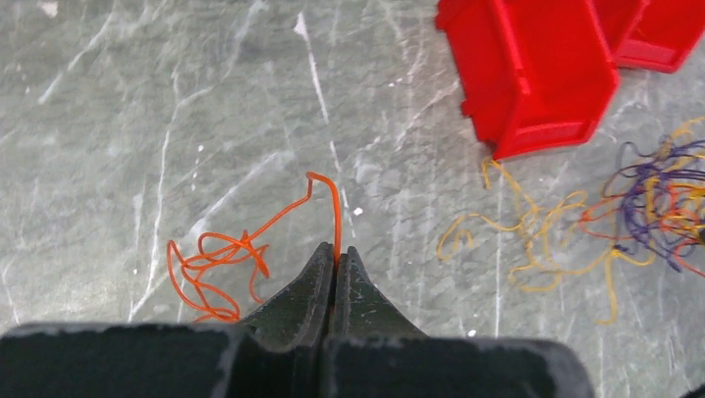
point x=388, y=82 vs point x=82, y=193, which is further away -> Point x=388, y=82.
point x=507, y=164 vs point x=60, y=197, which is further away -> Point x=507, y=164.
point x=225, y=350 vs point x=311, y=212, which is further away -> Point x=311, y=212.
How far is point x=60, y=197 located from point x=311, y=212 in metres? -> Approx. 0.166 m.
What depth would a depth sensor at the camera report for point x=506, y=213 in metres? -> Approx. 0.396 m.
